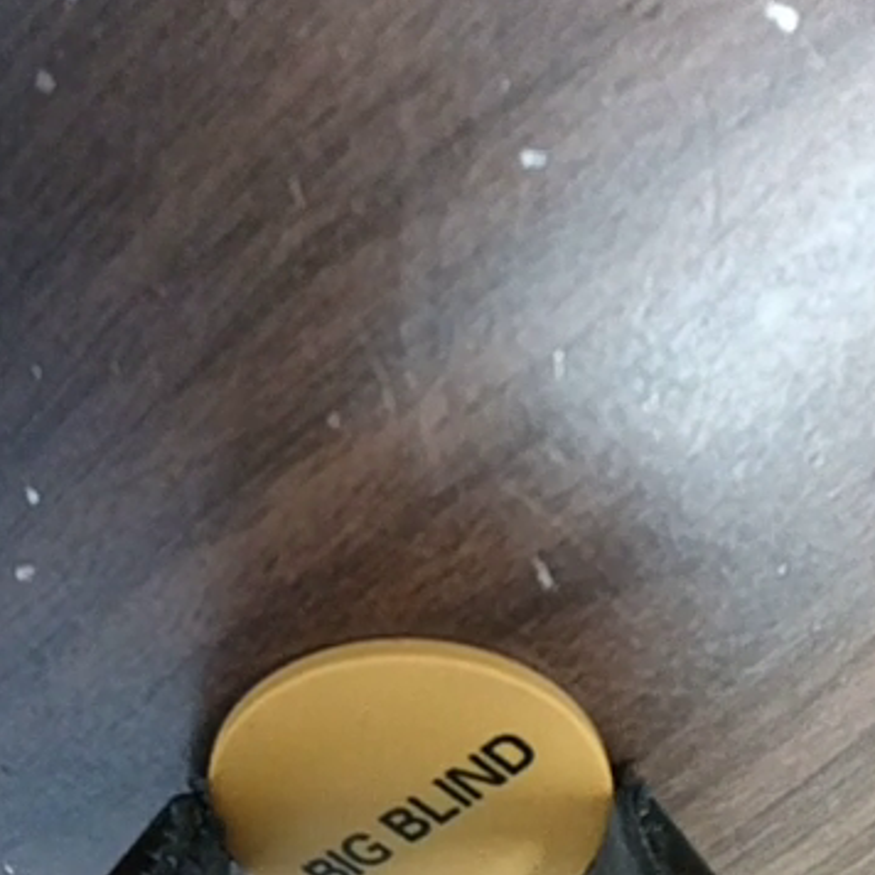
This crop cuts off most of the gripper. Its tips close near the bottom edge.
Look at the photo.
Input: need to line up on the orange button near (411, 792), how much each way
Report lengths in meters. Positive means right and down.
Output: 0.000, -0.011
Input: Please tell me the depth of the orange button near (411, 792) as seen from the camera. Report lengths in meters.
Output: 0.087
